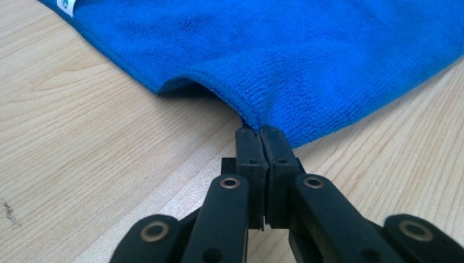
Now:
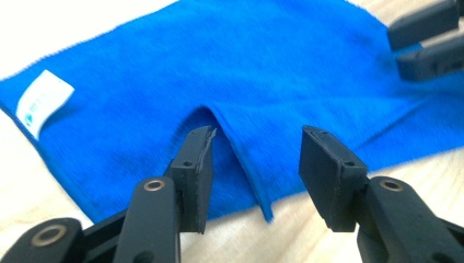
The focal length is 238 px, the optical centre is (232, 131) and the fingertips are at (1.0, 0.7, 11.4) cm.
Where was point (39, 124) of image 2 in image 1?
[73, 4]
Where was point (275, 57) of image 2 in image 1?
out of view
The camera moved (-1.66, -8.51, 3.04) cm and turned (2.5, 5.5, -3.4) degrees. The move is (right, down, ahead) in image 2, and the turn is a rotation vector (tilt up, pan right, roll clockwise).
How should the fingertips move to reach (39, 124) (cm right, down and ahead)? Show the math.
In image 1: (73, 4)
Lens distortion: small
Without the rotation = (73, 4) rotated by (-2.5, -5.5, 3.4) degrees = (50, -2)
Parallax in y = -2 - 124 = -126 px
Pixels from centre = -2 - 131 = -133 px
Depth = (focal length · move down - pixels from centre · move ahead) / parallax = (238 · (-8.51) - (-133) · 3.04) / (-126) = (-2025.38 - (-404.32)) / (-126) = -1621.06 / (-126) = 12.9 cm
Right of the camera = (x - centre x) · depth / focal length = (39 - 232) · 12.9 / 238 = -10.5 cm
Down from the camera = (y - centre y) · depth / focal length = (124 - 131) · 12.9 / 238 = -0.4 cm
From the fingertips = (right, down, depth) - fingertips = (-10.5, -0.4, 12.9) - (1.0, 0.7, 11.4) = (-11.5, -1.1, 1.5) cm
Would closing now pinch that exact spot? no
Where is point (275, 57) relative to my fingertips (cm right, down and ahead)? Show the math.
In image 1: out of view, so can't triangulate
Depth by eye ≈ 19.3 cm
Right of the camera = (x - centre x) · depth / focal length = (275 - 232) · 19.3 / 238 = 3.5 cm
Down from the camera = (y - centre y) · depth / focal length = (57 - 131) · 19.3 / 238 = -6.0 cm
From the fingertips = (right, down, depth) - fingertips = (3.5, -6.0, 19.3) - (1.0, 0.7, 11.4) = (2.5, -6.7, 7.9) cm
Would closing now pinch that exact spot? no
